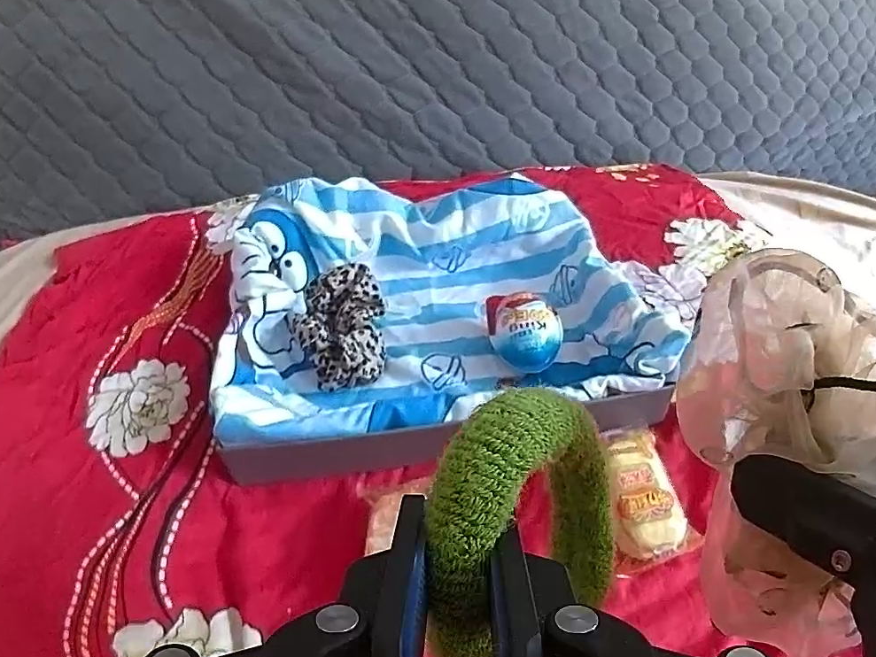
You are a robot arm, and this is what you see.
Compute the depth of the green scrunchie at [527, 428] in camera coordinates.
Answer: about 11.4 centimeters
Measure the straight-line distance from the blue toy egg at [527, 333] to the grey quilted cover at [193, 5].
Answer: about 56.8 centimeters
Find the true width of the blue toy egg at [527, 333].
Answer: about 5.8 centimeters
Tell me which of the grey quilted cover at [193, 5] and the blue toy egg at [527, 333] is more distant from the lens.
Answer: the grey quilted cover
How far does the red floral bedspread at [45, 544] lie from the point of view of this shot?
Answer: about 26.5 centimeters
